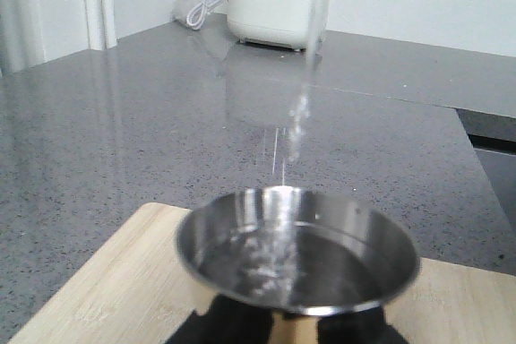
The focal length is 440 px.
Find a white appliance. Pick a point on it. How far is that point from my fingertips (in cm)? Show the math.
Where the fingertips would meet: at (285, 322), depth ≈ 11.6 cm
White appliance: at (278, 22), depth ≈ 88.7 cm
Forward = object depth - fingertip depth = 88.7 - 11.6 = 77.1 cm
Right of the fingertips ≈ -1.8 cm
Down from the fingertips ≈ -38.1 cm
Distance = √(forward² + right² + down²) = √(77.1² + (-1.8)² + (-38.1)²) = 86.0 cm
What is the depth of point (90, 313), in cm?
23.6
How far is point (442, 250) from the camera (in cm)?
35.7
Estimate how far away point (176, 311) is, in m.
0.244
